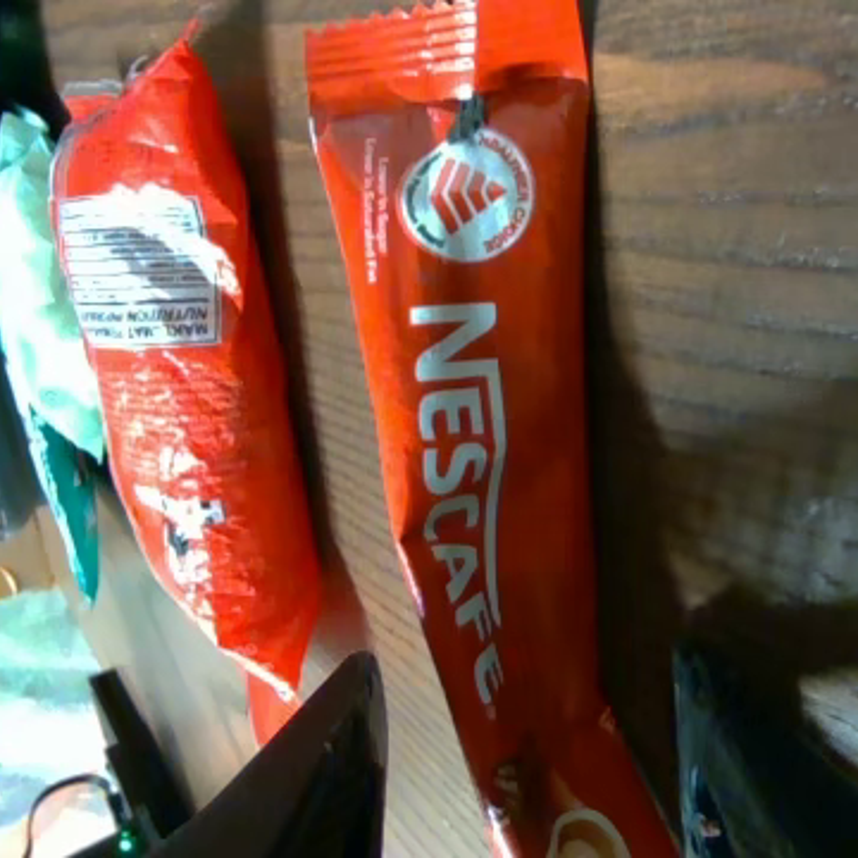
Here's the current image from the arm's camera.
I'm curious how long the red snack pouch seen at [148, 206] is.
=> 12.5 cm.
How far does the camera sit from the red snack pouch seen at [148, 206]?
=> 15.0 cm.
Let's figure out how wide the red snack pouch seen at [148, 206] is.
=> 4.2 cm.
